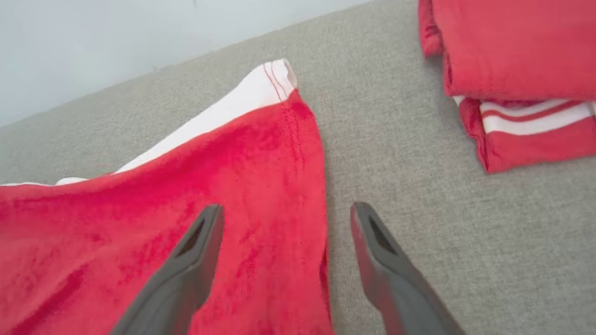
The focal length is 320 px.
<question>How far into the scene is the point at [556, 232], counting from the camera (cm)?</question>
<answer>13.2 cm</answer>
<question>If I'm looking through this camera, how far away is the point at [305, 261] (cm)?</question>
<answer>15.3 cm</answer>
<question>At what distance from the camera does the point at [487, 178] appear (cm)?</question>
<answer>15.6 cm</answer>
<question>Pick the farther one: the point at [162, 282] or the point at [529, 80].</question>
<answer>The point at [529, 80]</answer>
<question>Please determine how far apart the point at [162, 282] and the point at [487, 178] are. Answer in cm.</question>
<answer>15.2 cm</answer>
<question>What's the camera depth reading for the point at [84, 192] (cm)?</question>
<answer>20.2 cm</answer>
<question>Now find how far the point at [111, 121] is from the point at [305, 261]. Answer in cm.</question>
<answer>25.2 cm</answer>
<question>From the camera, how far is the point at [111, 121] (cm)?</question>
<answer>30.5 cm</answer>
